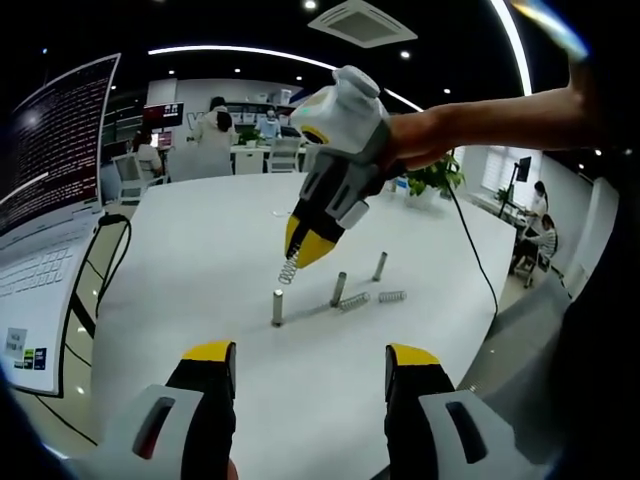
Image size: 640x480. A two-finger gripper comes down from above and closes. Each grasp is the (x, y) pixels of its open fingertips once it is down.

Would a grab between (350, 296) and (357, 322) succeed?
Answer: No

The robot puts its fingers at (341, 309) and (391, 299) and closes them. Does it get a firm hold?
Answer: No

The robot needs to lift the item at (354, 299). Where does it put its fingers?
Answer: [[329, 292], [379, 286]]

